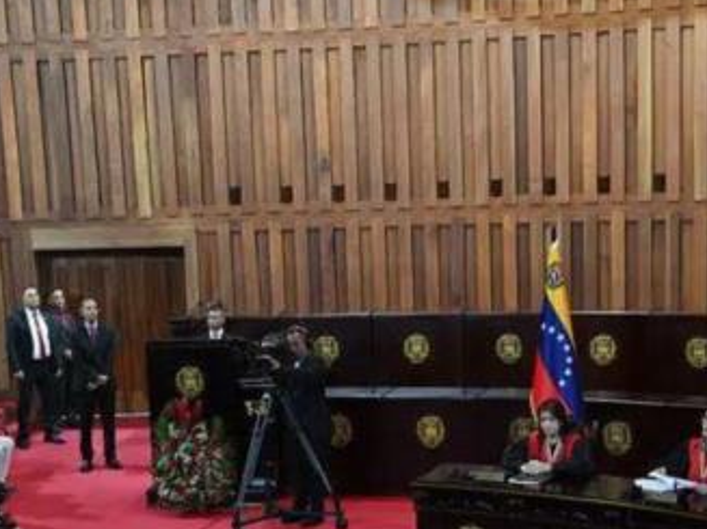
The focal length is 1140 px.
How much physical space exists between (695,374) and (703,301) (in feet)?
8.36

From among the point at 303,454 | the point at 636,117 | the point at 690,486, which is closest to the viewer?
the point at 690,486

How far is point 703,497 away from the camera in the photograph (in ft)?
19.2

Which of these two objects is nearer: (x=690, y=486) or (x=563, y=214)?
(x=690, y=486)

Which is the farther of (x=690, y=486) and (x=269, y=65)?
(x=269, y=65)

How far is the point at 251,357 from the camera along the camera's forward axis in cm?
790

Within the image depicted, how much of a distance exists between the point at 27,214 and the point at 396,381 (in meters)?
4.63

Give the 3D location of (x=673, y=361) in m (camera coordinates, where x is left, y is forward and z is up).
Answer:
(-2.18, 7.94, -0.67)

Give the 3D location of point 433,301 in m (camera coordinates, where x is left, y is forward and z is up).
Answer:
(-0.75, 10.96, -0.35)

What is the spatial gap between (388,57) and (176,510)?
4.88 metres

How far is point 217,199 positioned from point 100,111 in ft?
4.74

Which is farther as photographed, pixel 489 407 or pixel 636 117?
pixel 636 117

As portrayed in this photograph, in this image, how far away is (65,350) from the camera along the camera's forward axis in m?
9.68

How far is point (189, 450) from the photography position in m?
8.07

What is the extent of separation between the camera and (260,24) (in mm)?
10864

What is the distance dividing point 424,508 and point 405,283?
15.2 feet

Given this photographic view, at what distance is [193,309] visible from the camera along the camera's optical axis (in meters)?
11.1

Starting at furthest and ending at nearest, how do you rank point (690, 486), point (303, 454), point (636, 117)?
point (636, 117) > point (303, 454) > point (690, 486)

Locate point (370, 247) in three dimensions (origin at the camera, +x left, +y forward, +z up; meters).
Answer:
(-0.16, 11.00, 0.17)

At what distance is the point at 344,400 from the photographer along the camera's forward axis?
839 centimetres

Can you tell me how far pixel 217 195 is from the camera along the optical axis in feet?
36.4

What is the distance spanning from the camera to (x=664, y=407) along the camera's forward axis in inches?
304

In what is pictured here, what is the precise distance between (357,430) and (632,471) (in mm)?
1940
